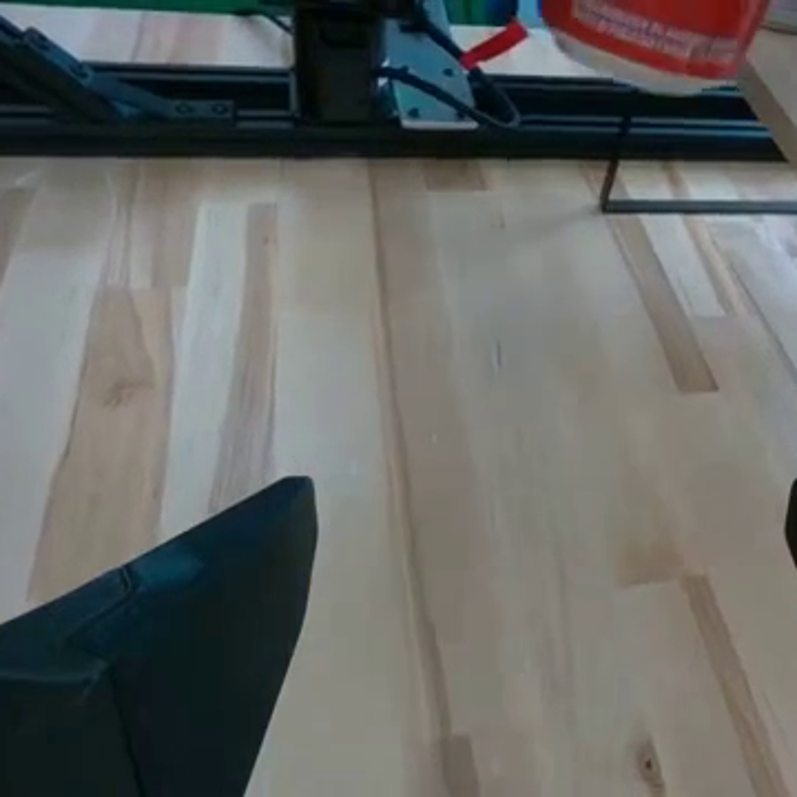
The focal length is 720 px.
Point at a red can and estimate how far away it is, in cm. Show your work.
Location: (663, 43)
Opposite edges: (559, 46), (747, 46)
Size in the image = 747 - 559 = 188 px
Real size ~ 5.4 cm
Distance = focal length * real size / size in the image = 720 * 5.4 / 188 = 20.7 cm
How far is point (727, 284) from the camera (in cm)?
42.5
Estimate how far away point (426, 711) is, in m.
0.26
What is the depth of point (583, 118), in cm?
49.0
